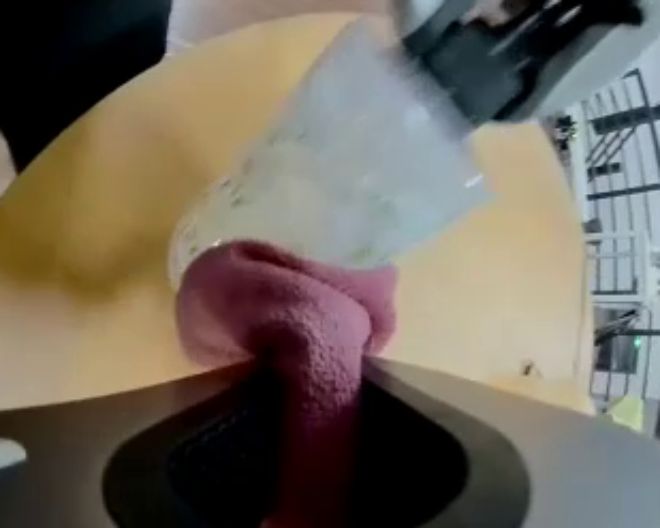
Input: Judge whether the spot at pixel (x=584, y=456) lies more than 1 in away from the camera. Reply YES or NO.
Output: YES
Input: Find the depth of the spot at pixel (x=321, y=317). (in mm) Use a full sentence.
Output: Measured from the camera, the spot at pixel (x=321, y=317) is 98 mm away.
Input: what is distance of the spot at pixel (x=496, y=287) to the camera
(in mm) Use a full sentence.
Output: Measured from the camera, the spot at pixel (x=496, y=287) is 339 mm away.
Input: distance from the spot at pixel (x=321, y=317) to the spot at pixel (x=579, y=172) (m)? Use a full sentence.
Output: In the real scene, the spot at pixel (x=321, y=317) and the spot at pixel (x=579, y=172) are separated by 3.67 m, point to point.
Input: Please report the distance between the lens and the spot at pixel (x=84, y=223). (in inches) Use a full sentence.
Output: The spot at pixel (x=84, y=223) has a depth from the camera of 5 in.
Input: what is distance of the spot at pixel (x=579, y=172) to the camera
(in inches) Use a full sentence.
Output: The estimated depth of the spot at pixel (x=579, y=172) from the camera is 104 in.
